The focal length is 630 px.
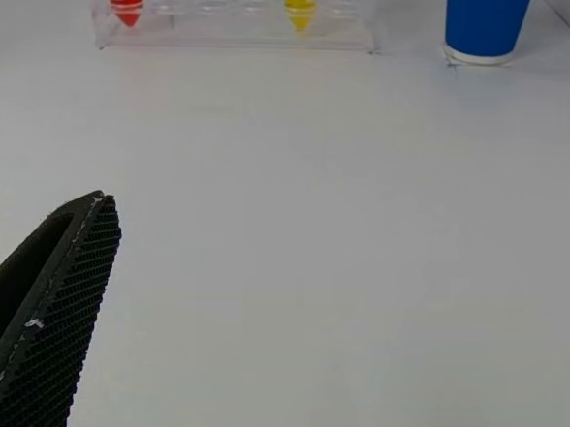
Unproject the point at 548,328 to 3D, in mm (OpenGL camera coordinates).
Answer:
(122, -54, -287)

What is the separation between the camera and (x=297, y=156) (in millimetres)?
408

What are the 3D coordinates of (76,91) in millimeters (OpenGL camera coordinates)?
(-156, 91, -480)

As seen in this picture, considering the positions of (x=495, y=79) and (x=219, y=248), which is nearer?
(x=219, y=248)

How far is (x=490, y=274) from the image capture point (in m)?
0.318

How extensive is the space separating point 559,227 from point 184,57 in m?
0.329

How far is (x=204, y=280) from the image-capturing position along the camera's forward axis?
12.39 inches

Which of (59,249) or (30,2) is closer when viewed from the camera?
(59,249)

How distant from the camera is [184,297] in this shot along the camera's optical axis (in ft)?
0.999

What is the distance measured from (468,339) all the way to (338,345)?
2.35 inches

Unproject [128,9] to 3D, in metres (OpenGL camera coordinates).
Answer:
(-0.132, 0.172, -0.542)

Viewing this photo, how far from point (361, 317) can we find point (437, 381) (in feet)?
0.158

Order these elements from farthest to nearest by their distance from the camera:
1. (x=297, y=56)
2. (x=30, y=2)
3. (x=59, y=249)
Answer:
(x=30, y=2)
(x=297, y=56)
(x=59, y=249)

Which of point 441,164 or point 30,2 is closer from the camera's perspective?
point 441,164

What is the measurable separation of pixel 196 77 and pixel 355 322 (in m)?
0.280

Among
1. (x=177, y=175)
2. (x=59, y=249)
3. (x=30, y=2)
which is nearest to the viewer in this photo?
(x=59, y=249)

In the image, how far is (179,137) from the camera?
1.404ft

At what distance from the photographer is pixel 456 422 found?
0.247 m

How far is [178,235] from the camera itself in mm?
343

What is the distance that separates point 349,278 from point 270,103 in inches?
7.65

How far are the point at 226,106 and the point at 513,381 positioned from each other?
287 mm

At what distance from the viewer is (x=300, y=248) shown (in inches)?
13.16

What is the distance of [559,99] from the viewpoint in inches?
18.82
